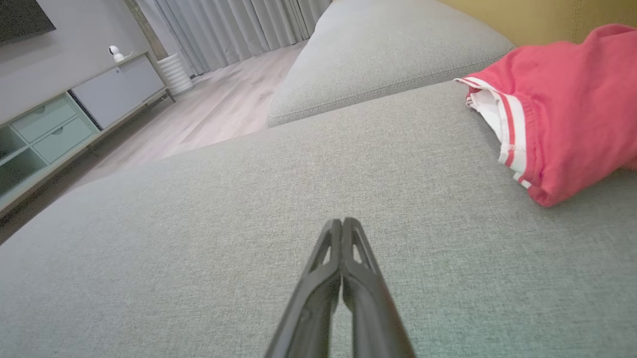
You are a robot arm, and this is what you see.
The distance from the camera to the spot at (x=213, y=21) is 359.3 centimetres.
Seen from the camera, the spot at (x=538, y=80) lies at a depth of 21.2 centimetres.
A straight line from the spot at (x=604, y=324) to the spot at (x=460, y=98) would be 27.1 centimetres long.
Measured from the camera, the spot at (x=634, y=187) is 16.5 centimetres away.
